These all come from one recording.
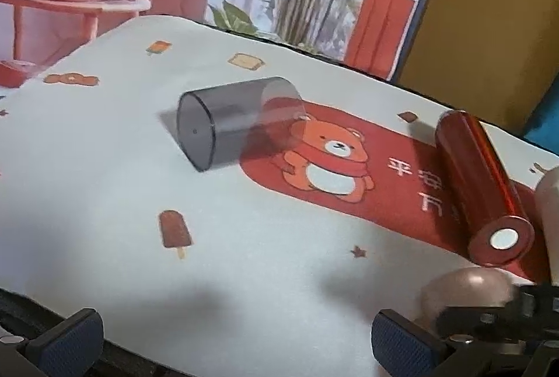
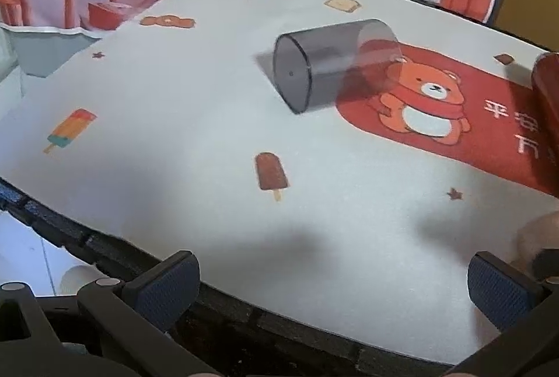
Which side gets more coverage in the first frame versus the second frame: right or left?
right
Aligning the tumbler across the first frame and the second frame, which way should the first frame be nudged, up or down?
up
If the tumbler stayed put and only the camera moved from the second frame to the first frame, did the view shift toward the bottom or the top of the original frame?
the top
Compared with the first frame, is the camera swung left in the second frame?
yes
